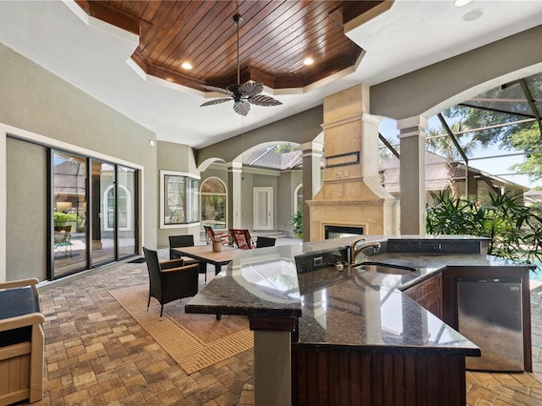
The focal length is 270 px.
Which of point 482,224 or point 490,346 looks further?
point 482,224

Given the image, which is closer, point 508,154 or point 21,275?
point 21,275

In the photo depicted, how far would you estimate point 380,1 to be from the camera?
287 centimetres

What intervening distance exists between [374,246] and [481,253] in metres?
1.34

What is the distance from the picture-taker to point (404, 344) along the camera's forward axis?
1.01 m

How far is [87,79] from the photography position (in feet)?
13.7

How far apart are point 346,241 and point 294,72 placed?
3.27m

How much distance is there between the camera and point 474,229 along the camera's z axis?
4.05 meters

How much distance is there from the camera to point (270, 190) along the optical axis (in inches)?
488

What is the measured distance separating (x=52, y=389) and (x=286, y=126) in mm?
5724

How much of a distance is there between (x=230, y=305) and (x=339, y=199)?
4191mm

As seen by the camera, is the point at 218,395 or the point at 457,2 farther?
the point at 457,2

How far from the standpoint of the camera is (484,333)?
2.25m

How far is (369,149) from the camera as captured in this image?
4673mm

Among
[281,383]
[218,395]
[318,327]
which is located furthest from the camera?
[218,395]

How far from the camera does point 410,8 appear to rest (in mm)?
2799

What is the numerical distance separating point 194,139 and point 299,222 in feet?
12.8

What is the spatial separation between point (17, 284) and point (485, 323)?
4.14 meters

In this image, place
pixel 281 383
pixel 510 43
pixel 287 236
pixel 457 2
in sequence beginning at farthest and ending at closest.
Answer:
pixel 287 236 > pixel 510 43 > pixel 457 2 > pixel 281 383

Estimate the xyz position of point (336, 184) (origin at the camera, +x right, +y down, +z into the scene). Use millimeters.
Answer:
(1168, -335, 4984)

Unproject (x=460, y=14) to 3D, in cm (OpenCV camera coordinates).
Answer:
(198, -198, 295)

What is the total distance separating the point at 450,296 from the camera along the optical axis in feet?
7.53

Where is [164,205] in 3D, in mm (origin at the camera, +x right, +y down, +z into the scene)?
(-3229, 73, 8168)
